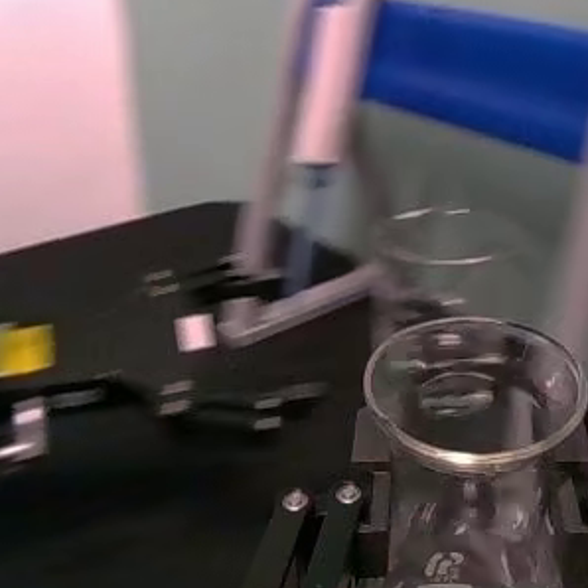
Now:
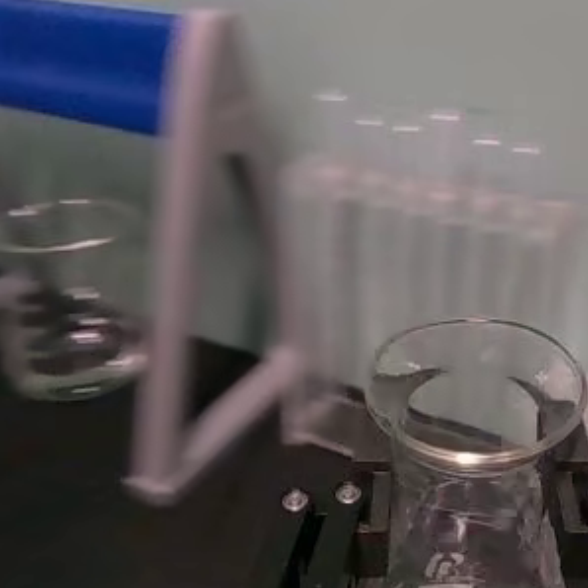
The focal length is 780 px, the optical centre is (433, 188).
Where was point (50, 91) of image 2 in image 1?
[463, 104]
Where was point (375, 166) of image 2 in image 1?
out of view
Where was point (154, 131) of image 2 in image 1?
[577, 156]
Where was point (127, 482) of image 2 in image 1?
hidden
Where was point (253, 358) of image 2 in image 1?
out of view
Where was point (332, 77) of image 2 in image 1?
out of view
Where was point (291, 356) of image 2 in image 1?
out of view
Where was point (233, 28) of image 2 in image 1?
out of view
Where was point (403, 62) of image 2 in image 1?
out of view
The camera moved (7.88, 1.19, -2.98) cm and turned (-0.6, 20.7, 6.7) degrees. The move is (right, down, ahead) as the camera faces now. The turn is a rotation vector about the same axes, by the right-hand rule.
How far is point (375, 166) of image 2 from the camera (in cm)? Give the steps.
Same point in image 1: out of view, so can't triangulate
Depth by eye ≈ 44.3 cm
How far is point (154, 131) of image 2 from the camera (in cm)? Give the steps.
Same point in image 1: (577, 156)
Lens distortion: small
Without the rotation = (577, 156) rotated by (0.6, -20.7, -6.7) degrees = (287, 148)
Disparity in x = 287 − 154 = 133 px
Pixels from centre = 287 − 433 = -146 px
Depth = (focal length × move right − pixels from centre × move ahead) ÷ disparity = (780 × 7.88 − (-146) × (-2.98)) ÷ 133 = (6146.4 − 435.08) ÷ 133 = 5711.32 ÷ 133 = 42.9 cm
